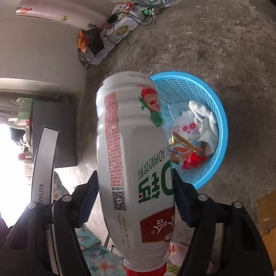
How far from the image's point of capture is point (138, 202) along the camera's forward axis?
76 millimetres

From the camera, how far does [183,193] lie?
81 millimetres

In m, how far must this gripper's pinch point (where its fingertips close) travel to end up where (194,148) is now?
0.231

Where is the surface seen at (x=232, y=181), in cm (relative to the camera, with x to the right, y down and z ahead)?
(29.7, 13.3, 31.4)

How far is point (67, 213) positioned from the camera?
2.40 inches

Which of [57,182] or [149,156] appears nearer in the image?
[149,156]

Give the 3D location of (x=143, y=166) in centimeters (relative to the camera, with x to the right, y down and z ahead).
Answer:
(0.3, 1.8, 8.1)

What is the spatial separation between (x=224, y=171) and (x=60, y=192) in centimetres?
64.0

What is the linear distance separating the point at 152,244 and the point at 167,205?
3.4 centimetres

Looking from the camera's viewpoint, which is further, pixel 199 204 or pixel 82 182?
pixel 82 182

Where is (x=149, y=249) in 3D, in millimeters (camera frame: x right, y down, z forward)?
(9, 84, 71)

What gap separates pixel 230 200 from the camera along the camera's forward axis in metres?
0.309

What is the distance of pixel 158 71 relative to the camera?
1.664 feet

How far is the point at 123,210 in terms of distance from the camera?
77 mm

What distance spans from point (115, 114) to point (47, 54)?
1.137 meters

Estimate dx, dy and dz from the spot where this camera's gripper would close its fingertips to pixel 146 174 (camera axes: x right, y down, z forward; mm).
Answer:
(8, -15, -48)

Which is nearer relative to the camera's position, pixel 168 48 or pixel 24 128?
pixel 168 48

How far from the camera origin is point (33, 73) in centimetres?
64.9

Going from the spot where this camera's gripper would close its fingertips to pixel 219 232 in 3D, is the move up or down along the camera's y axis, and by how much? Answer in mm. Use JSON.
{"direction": "down", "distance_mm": 300}

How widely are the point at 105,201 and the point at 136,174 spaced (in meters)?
0.032

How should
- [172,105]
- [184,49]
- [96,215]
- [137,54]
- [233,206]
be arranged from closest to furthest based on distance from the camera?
[233,206], [172,105], [184,49], [137,54], [96,215]

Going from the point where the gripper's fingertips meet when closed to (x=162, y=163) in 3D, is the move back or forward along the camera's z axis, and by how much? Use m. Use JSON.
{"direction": "back", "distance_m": 0.041}

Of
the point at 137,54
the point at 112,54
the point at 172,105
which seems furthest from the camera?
the point at 112,54

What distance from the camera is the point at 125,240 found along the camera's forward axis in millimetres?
74

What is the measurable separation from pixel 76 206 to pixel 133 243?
0.157 feet

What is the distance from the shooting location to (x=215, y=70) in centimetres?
34.7

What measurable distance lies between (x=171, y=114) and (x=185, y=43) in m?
0.351
